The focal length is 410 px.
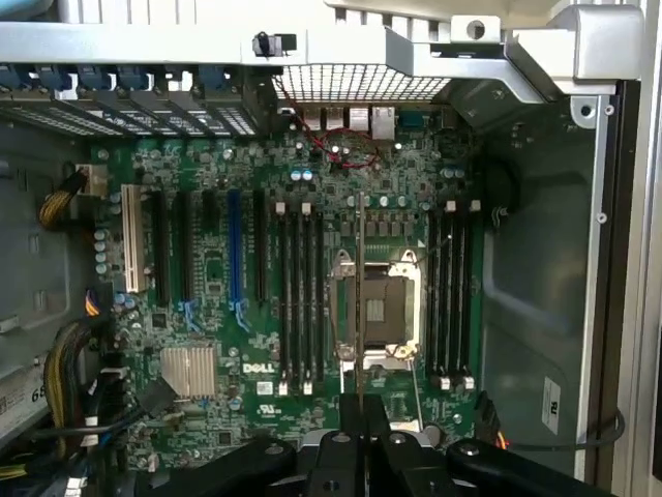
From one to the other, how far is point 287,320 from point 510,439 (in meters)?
0.193

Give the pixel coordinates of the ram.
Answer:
(359, 291)

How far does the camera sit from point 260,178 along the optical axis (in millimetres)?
337

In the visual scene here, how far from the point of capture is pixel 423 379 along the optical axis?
35.8 cm

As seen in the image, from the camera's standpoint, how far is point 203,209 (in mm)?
337

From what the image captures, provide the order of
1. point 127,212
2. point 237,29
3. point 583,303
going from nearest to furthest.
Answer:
point 237,29 → point 583,303 → point 127,212

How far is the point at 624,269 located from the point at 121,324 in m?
0.357

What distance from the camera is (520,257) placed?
0.946ft

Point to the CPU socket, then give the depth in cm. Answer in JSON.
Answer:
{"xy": [382, 312], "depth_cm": 35.0}

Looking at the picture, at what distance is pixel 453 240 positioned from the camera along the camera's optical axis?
13.54 inches

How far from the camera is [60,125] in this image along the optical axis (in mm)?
281

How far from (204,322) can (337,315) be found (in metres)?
0.114

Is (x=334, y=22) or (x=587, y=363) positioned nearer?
(x=587, y=363)

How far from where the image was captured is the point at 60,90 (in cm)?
21.7

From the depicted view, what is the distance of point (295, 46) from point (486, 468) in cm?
17.5

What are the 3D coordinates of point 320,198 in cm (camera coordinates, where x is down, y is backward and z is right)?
(-4.6, -34.0, -0.8)

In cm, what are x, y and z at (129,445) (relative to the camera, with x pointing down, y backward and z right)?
(16.9, -35.4, -17.6)

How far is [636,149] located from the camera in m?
0.189

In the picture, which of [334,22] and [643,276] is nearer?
[643,276]
